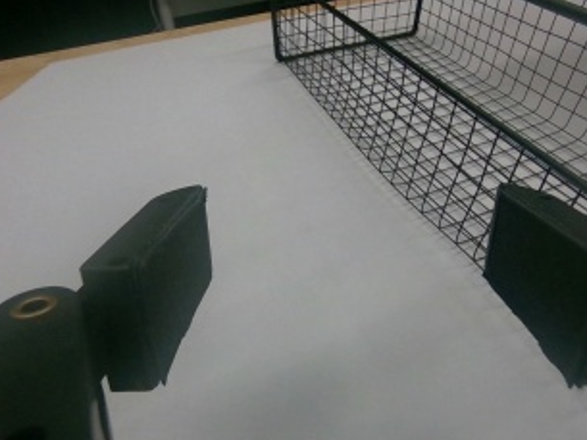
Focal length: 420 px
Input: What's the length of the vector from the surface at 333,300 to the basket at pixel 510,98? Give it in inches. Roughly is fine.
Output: 9 inches
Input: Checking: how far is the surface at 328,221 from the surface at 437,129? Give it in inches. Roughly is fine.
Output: 5 inches
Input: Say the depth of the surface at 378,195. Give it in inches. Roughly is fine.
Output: 10 inches
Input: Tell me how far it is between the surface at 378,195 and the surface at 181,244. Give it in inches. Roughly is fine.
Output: 7 inches
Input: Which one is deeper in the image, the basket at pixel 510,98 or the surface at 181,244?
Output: the basket at pixel 510,98
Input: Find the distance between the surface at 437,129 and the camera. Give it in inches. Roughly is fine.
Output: 12 inches
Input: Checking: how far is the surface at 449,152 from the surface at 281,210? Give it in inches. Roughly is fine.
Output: 5 inches
